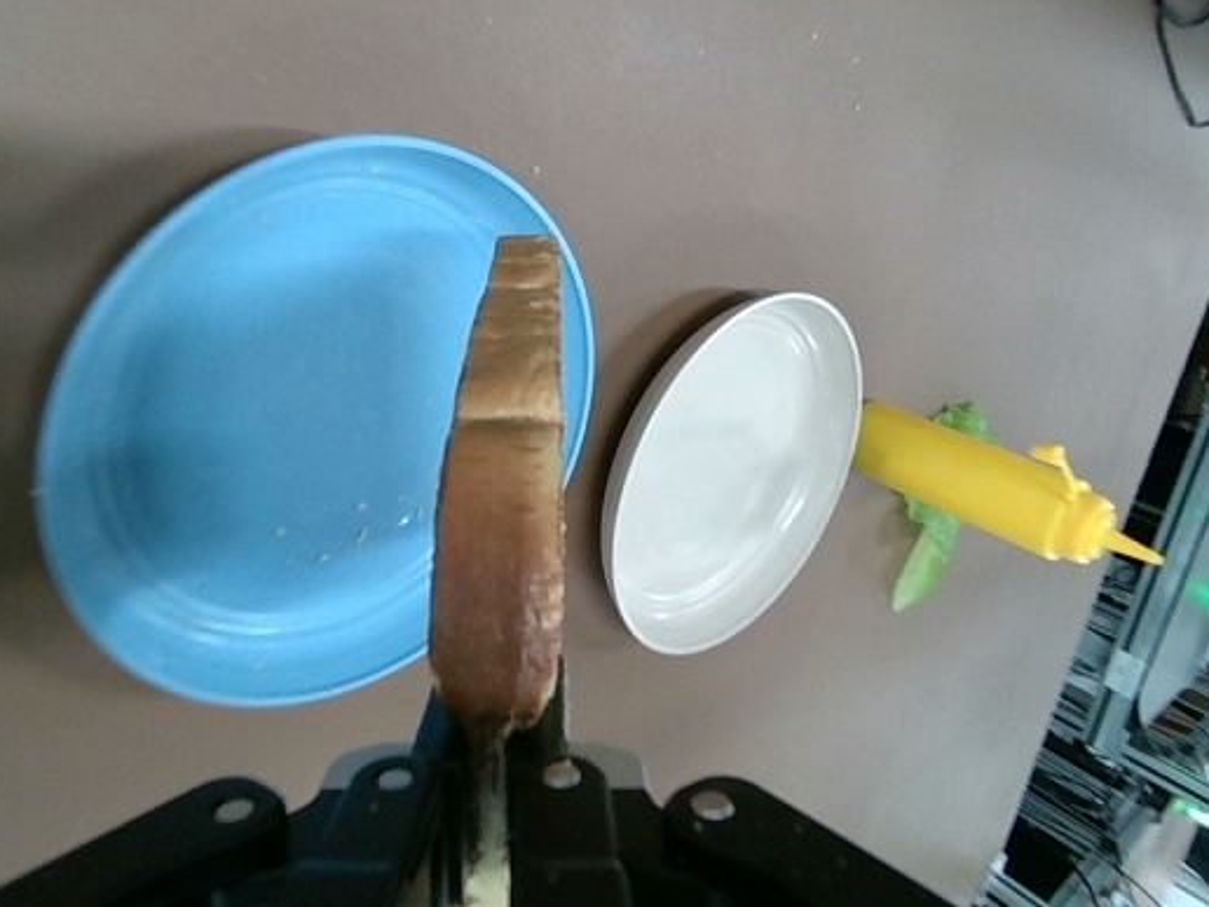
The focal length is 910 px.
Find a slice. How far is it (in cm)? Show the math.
Position in the image: (504, 498)
Edges: (441, 480), (560, 486)
Apparent size = √((560 − 441)² + (486 − 480)²) = 119 px
Real size ≈ 1.8 cm
Distance from the camera = focal length × real size / apparent size = 910 × 1.8 / 119 = 13.8 cm
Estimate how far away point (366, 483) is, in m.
0.341
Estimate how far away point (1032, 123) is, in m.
0.659
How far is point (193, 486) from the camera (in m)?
0.294
